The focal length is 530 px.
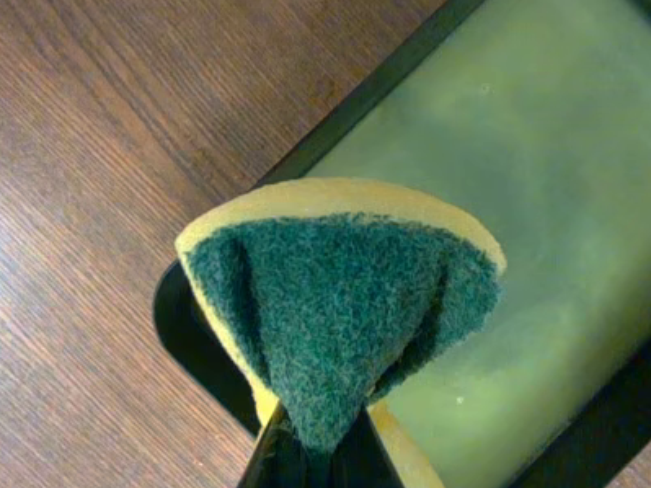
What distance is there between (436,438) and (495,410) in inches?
1.22

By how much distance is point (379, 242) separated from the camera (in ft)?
0.26

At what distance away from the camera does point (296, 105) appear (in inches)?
9.89

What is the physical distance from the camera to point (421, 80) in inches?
9.85

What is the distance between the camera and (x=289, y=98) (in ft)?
0.82

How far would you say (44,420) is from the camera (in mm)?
248

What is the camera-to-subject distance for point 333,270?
80mm

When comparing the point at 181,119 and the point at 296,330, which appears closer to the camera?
the point at 296,330

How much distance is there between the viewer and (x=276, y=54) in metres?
0.25

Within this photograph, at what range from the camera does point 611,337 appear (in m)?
0.26

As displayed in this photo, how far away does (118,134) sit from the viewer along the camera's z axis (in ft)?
0.81

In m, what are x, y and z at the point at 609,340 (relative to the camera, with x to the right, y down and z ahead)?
(0.137, 0.047, 0.255)

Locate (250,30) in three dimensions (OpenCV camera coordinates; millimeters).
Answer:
(-36, -102, 250)

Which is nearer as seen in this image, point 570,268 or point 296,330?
point 296,330

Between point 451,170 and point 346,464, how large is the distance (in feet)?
0.66

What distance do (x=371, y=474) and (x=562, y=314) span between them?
0.22 metres

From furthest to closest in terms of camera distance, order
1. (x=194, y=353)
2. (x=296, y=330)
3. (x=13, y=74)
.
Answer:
(x=13, y=74) → (x=194, y=353) → (x=296, y=330)

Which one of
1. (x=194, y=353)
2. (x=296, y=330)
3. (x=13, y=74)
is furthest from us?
(x=13, y=74)

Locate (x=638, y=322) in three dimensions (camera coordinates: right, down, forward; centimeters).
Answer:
(15.2, 3.8, 25.5)

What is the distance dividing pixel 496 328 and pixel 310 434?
7.66 inches

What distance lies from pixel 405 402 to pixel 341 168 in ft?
0.38

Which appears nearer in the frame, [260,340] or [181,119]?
[260,340]
